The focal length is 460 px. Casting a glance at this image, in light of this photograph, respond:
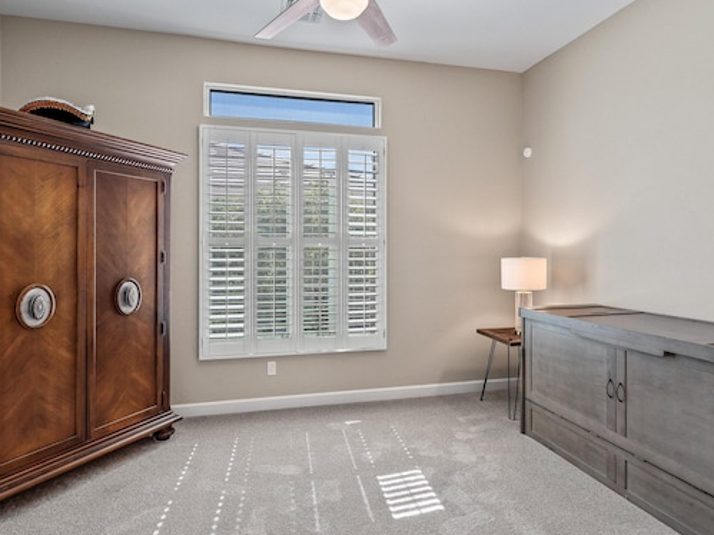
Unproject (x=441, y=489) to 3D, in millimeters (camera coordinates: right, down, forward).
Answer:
(454, 1199, 2484)

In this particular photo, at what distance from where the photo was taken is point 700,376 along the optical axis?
2033 mm

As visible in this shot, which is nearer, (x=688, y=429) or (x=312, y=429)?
(x=688, y=429)

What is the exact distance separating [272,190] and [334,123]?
2.61ft

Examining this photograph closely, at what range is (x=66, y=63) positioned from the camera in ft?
10.8

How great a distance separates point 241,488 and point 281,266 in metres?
1.70

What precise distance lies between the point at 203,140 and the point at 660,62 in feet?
10.4

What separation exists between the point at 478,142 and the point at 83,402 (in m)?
3.67

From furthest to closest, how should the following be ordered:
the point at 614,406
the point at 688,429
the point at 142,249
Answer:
the point at 142,249
the point at 614,406
the point at 688,429

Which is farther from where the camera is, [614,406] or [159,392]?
[159,392]

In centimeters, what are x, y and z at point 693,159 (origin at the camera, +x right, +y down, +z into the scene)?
(197, -63, 271)

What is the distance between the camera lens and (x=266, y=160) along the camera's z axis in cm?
366

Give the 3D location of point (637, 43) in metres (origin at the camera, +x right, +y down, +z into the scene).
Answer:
(1.86, -1.49, 3.07)

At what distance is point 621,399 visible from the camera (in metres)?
2.44

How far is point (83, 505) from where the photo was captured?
2.32 metres

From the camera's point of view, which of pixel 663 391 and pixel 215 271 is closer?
pixel 663 391

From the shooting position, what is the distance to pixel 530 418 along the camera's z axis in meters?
3.24

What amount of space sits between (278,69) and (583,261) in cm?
287

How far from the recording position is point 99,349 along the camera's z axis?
2.71 metres

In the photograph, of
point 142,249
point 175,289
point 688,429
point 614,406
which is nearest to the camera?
point 688,429

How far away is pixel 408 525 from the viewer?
7.11ft

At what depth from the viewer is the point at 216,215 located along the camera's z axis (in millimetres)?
3563

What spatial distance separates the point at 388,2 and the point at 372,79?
0.90 m
